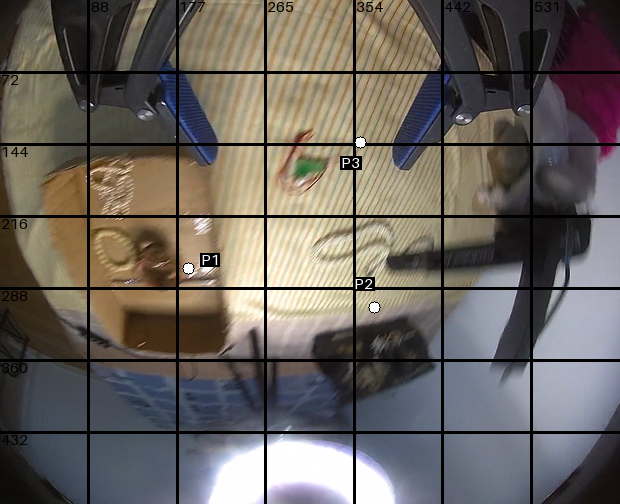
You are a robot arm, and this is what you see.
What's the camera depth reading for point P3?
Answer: 22.7 centimeters
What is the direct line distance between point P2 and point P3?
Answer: 30.2 centimeters
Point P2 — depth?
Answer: 42.7 centimeters
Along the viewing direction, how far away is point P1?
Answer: 26.1 centimeters
